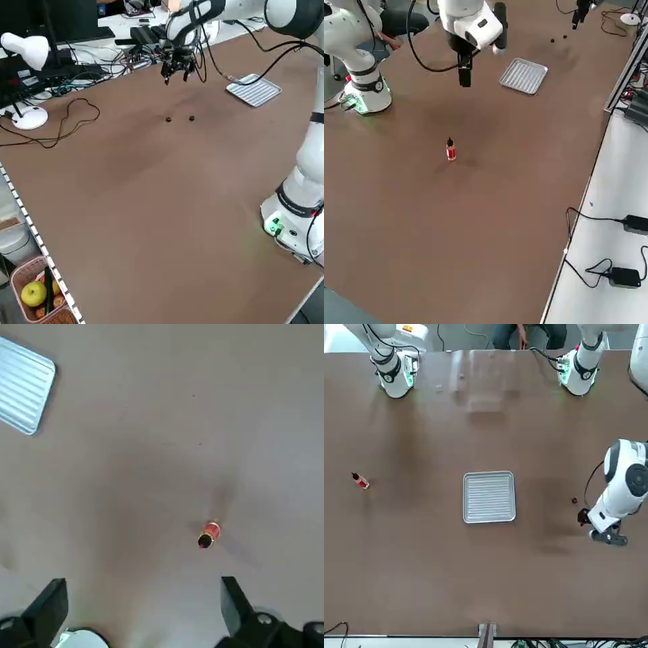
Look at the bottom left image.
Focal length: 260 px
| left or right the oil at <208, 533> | right |
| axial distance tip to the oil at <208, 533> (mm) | 317 |
